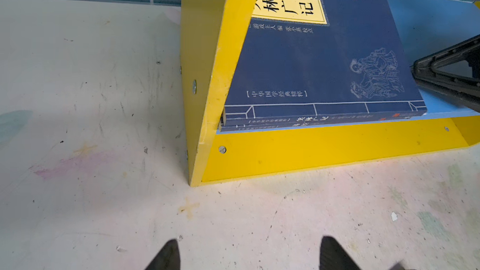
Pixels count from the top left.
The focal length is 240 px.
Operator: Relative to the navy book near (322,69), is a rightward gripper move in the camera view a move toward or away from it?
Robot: toward
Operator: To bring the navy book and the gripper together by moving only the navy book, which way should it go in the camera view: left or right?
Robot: left
